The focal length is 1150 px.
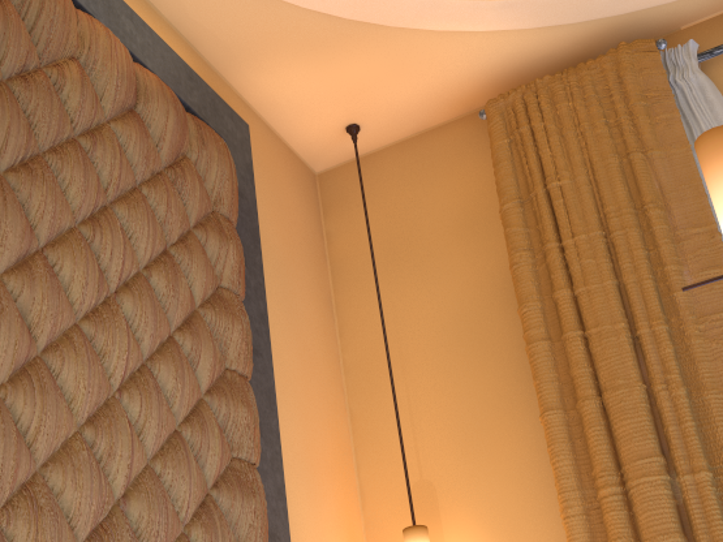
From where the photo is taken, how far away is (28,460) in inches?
97.7

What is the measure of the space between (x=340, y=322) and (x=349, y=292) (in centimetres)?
13

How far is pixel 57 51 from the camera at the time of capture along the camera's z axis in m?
3.20

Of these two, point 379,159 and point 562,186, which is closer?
point 562,186

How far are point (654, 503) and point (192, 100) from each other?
203 centimetres

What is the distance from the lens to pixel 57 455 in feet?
8.59

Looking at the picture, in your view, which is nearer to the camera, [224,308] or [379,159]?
[224,308]

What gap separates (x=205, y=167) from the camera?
151 inches

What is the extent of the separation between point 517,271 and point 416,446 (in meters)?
0.75

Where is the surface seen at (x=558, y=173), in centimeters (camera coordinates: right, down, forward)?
(72, -36, 432)

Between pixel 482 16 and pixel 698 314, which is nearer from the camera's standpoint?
pixel 698 314

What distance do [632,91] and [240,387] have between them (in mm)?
1885

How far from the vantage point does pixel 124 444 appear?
283 centimetres

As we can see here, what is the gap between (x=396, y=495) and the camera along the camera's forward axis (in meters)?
4.29

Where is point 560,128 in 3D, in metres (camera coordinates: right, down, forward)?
(0.75, -0.54, 4.43)

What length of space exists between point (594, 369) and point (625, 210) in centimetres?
59

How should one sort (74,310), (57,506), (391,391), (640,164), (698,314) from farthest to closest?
(391,391), (640,164), (698,314), (74,310), (57,506)

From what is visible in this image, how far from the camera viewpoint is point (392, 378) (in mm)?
4265

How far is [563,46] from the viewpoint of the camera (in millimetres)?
4586

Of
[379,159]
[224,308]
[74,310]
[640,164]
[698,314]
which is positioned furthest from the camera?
[379,159]

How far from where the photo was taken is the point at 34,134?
2.94 meters

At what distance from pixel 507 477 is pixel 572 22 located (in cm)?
172

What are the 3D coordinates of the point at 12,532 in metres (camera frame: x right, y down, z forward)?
(-0.73, 0.55, 2.38)
